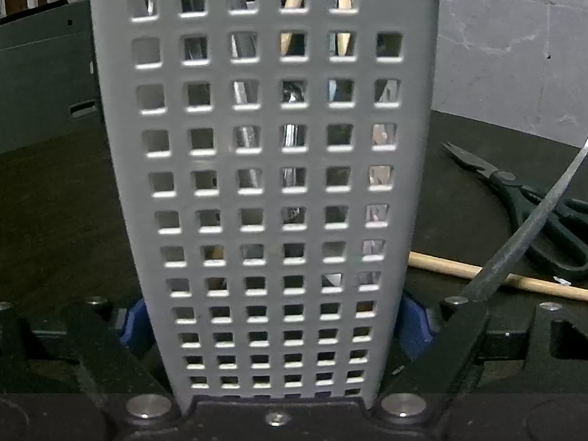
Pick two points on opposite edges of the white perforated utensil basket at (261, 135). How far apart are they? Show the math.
Physical size ≈ 5.6 cm
Edge pixels: (103, 115), (431, 111)
Size in pixels = sqrt((431 - 103)^2 + (115 - 111)^2) = 328 px
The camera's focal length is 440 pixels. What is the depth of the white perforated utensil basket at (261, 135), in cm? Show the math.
Depth = focal length * physical size / size in pixels = 440 * 5.6 / 328 = 7.5 cm
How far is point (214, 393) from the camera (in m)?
0.10
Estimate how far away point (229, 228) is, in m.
0.08
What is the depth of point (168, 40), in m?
0.07
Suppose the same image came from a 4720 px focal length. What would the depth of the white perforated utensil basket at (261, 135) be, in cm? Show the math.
Depth = focal length * physical size / size in pixels = 4720 * 5.6 / 328 = 80.6 cm
